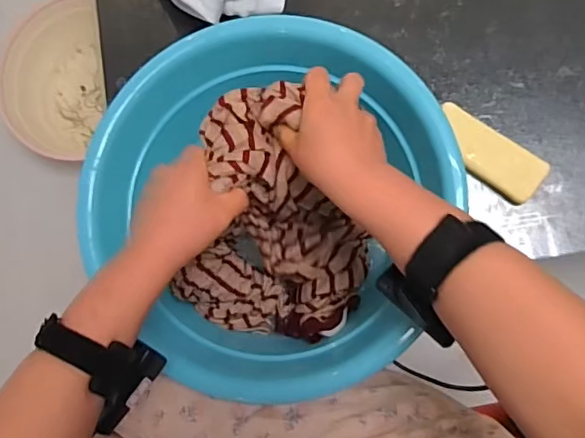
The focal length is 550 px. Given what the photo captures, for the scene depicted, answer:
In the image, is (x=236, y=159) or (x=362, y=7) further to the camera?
(x=362, y=7)

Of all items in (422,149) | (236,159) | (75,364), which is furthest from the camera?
(422,149)

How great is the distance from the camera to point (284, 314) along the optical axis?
0.571 metres

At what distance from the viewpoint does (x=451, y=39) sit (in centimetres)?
62.5

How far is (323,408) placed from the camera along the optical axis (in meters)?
0.496

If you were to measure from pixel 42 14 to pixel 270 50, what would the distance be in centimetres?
77.2

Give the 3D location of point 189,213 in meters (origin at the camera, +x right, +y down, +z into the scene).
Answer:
(-0.078, -0.004, 0.411)

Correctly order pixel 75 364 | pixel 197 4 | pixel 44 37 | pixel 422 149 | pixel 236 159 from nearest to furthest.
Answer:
pixel 75 364, pixel 236 159, pixel 422 149, pixel 197 4, pixel 44 37

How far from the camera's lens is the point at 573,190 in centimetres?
59.7

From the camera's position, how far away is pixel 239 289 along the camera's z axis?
53.3 centimetres

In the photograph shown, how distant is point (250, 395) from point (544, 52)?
48.4 centimetres

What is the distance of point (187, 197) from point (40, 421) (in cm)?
18.3

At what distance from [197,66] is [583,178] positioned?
0.423m

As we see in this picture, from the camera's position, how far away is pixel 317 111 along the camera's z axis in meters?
0.435

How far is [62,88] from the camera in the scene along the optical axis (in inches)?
44.79

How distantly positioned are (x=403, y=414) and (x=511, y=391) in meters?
0.206

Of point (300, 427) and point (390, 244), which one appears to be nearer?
point (390, 244)

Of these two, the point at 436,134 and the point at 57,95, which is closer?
the point at 436,134

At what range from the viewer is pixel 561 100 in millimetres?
612

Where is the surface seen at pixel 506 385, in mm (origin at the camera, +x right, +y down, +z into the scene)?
(122, 95, 318)

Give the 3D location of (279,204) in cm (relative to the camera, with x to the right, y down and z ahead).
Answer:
(-1.2, -1.3, 50.8)

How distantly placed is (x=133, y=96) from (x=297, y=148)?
0.182 meters

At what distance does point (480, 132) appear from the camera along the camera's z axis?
60.0cm
